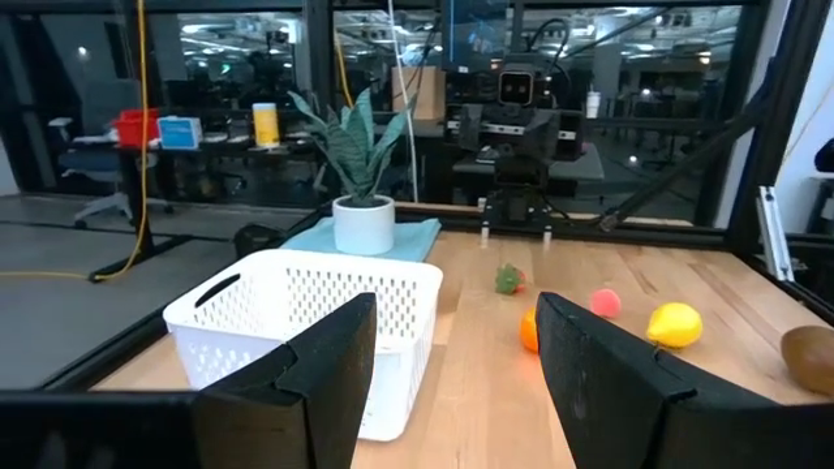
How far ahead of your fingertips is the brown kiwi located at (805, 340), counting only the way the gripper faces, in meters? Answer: 0.224m in the pointing direction.
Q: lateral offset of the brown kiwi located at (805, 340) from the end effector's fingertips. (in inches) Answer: 13.1in to the right, more or less.
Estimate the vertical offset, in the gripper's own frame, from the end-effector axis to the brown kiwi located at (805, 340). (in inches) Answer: Move 6.2in down.
